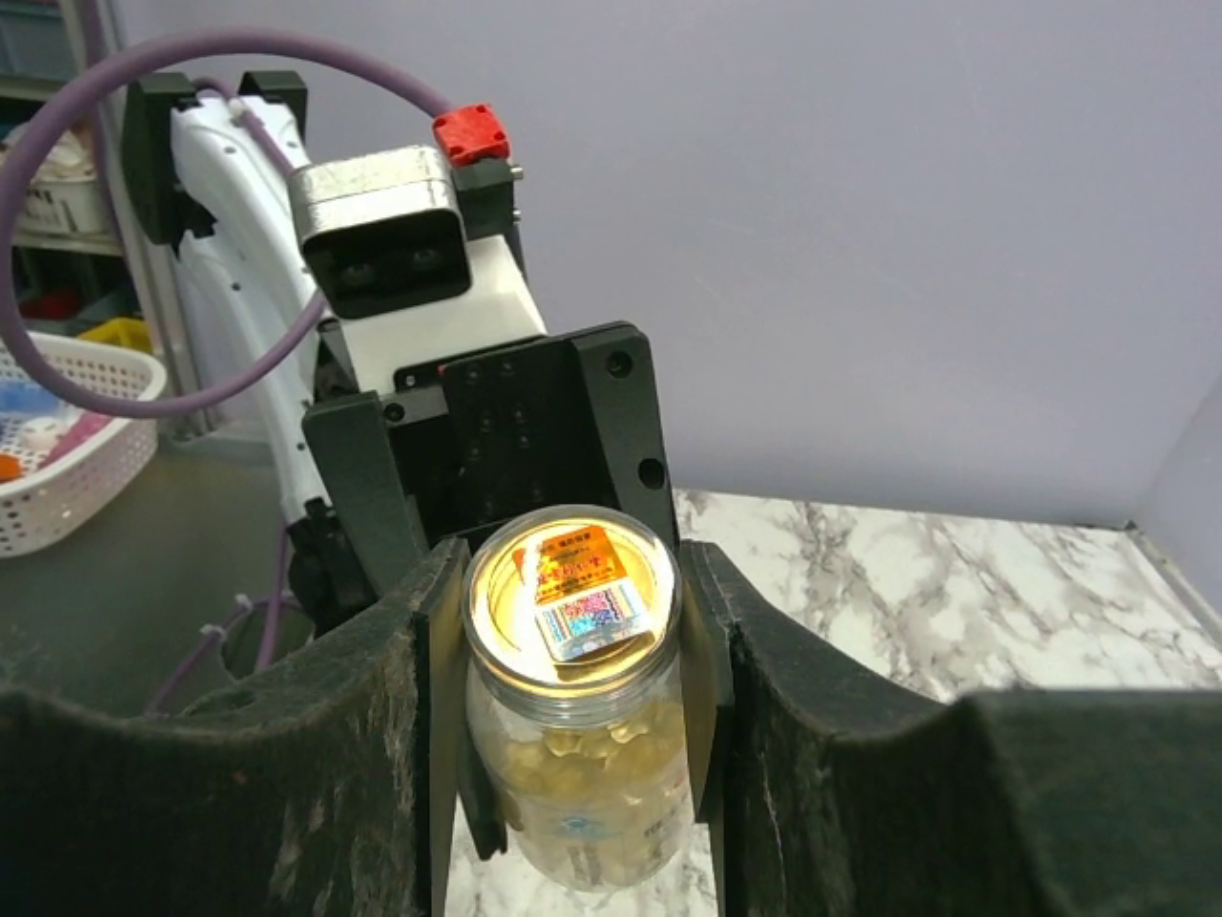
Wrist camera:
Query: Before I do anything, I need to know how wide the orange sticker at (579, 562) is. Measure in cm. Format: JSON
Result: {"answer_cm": 1.5}
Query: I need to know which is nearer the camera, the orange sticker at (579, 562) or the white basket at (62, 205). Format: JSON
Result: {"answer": "orange sticker"}
